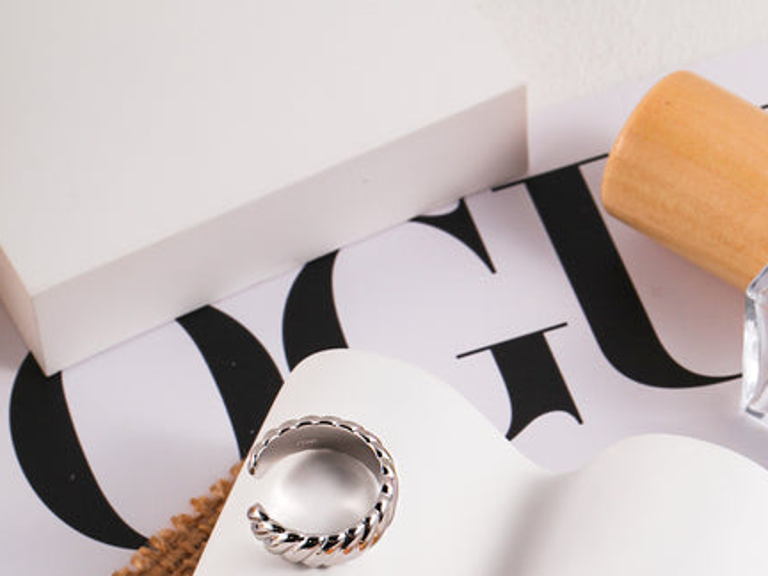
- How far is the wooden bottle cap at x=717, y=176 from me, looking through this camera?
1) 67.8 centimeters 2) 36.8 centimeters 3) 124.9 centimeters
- 2)
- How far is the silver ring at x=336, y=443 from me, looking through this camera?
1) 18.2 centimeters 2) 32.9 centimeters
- 2)
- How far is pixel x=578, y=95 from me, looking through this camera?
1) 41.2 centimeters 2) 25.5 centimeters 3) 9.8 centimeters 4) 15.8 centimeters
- 1)
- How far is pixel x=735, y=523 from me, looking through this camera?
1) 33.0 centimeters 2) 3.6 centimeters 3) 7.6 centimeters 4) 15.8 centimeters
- 1)
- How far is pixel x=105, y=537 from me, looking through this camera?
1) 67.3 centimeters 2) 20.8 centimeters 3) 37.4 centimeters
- 3)
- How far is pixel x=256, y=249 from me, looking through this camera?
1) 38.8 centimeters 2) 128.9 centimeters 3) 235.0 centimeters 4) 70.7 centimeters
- 1)
